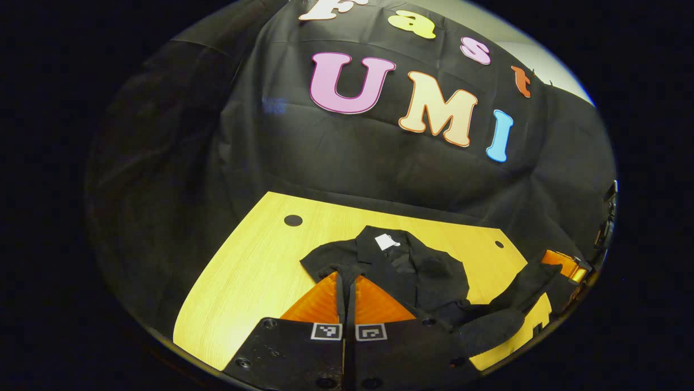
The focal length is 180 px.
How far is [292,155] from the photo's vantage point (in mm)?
704

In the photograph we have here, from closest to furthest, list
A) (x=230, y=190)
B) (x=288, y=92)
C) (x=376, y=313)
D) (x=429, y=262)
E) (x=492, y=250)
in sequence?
(x=376, y=313) → (x=429, y=262) → (x=492, y=250) → (x=288, y=92) → (x=230, y=190)

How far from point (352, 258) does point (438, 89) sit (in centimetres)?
72.4

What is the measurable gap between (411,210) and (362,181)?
280 millimetres

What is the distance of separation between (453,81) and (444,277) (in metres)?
0.779

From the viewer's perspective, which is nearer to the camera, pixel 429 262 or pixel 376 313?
pixel 376 313

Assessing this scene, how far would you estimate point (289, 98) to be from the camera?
23.31 inches

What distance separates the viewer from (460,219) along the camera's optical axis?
809mm

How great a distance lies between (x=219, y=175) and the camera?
2.081 feet

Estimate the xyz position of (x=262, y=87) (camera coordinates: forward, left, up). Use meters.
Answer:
(0.571, 0.363, 0.527)

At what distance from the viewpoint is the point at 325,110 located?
60.7 centimetres

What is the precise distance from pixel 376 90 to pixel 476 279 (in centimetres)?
77.9

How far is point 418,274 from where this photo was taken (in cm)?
34.1

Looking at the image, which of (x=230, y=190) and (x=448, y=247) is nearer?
(x=448, y=247)

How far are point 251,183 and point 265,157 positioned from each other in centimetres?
16.5

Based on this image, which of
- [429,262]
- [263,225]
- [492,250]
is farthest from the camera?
[492,250]

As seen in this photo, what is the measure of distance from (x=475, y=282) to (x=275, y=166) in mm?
878

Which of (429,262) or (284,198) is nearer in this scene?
(429,262)

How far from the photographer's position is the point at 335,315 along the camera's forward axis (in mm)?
81

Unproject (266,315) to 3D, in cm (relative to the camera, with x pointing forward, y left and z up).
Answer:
(21.2, 13.7, -22.6)

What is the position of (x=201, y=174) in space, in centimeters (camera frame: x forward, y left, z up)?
(52.4, 56.8, 9.5)

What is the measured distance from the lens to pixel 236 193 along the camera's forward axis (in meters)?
0.735

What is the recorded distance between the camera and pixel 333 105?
59.6cm
